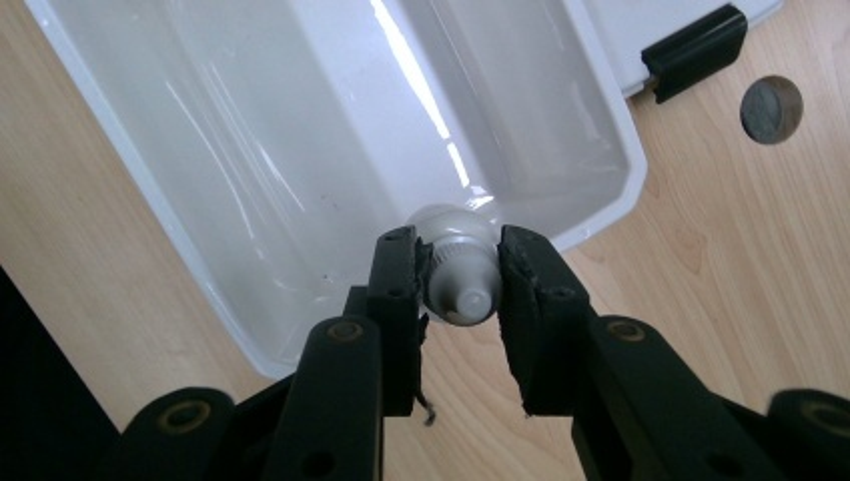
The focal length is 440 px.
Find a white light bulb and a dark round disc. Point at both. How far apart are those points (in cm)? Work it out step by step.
White light bulb: at (456, 263), depth ≈ 10.1 cm
Dark round disc: at (768, 109), depth ≈ 31.6 cm
Offset in the image plane ≈ 26.4 cm
Depth offset = 31.6 - 10.1 = 21.5 cm
Total distance = √(offset in the image plane² + depth offset²) = √(26.4² + 21.5²) = 34.0 cm
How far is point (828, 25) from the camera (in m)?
0.314
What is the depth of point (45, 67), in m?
0.261
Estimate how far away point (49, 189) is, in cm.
26.8
